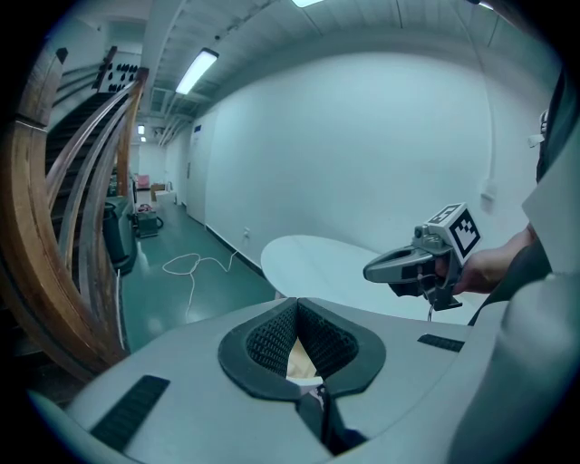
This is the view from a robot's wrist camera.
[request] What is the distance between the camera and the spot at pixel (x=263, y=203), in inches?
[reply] 50.3
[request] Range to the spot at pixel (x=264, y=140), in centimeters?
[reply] 115.0
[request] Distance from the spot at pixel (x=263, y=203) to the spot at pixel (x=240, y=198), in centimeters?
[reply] 38.4
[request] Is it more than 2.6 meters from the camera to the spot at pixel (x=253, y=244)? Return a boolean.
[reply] false
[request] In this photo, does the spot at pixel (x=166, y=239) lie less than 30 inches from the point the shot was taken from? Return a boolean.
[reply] false
